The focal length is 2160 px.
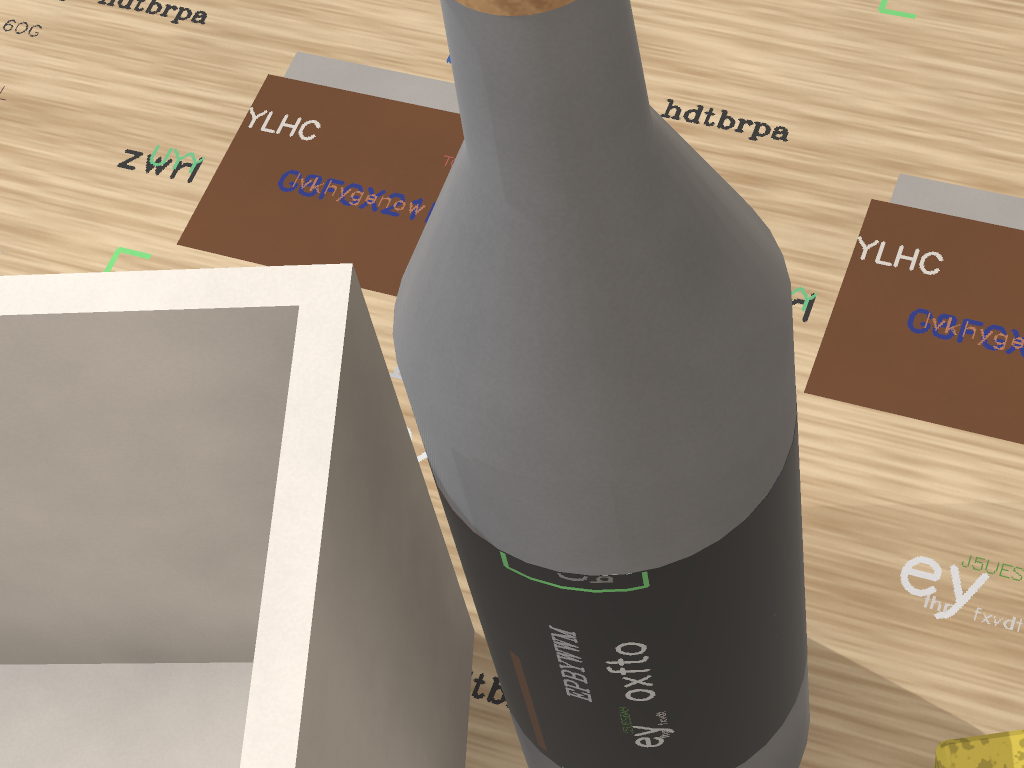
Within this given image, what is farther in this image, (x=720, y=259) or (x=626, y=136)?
(x=720, y=259)

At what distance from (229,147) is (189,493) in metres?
0.208

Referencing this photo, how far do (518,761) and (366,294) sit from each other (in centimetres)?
16.0

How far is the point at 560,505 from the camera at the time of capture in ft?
1.301

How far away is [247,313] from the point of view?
1.449 ft

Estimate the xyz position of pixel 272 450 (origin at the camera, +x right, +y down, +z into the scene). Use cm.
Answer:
(-5.4, 1.5, 48.8)

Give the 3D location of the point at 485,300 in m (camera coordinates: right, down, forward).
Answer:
(-0.005, -0.014, 0.374)

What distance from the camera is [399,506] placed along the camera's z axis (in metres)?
0.484

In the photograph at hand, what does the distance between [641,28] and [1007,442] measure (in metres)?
0.189

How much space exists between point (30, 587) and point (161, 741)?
0.057m

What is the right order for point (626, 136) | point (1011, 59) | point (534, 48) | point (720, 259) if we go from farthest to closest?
1. point (1011, 59)
2. point (720, 259)
3. point (626, 136)
4. point (534, 48)

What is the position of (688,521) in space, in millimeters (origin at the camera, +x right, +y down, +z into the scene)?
(33, 26, 407)

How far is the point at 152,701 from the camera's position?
22.90 inches

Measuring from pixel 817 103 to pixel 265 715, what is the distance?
0.343 metres

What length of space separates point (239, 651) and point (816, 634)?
15.4 cm

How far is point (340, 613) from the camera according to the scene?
422mm

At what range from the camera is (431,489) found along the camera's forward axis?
610 mm

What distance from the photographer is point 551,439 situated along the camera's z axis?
38.4cm

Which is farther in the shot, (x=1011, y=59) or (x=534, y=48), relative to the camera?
(x=1011, y=59)

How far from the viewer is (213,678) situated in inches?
22.96

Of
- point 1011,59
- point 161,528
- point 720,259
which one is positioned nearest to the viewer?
point 720,259

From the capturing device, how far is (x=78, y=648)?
0.583m

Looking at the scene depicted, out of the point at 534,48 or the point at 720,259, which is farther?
the point at 720,259
